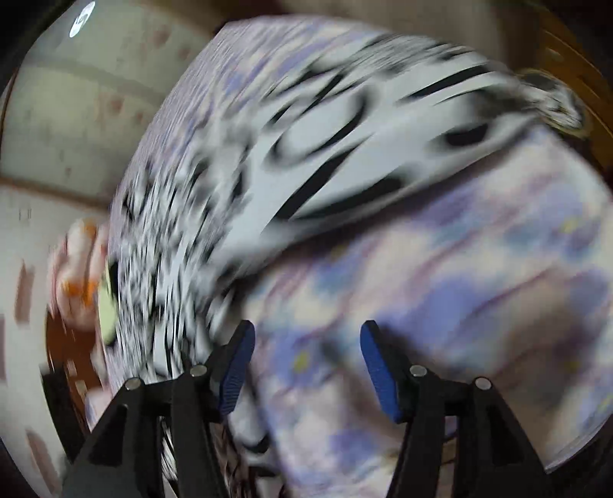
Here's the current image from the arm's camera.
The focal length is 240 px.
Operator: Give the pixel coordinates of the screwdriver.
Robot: No screwdriver in view.
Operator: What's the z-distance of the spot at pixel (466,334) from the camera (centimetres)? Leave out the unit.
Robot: 10.0
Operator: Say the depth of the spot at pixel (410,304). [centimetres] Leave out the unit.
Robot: 12.1
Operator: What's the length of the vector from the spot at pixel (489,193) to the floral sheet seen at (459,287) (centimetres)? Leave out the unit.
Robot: 5.4
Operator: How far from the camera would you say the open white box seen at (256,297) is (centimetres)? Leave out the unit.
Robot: Can't see any open white box.
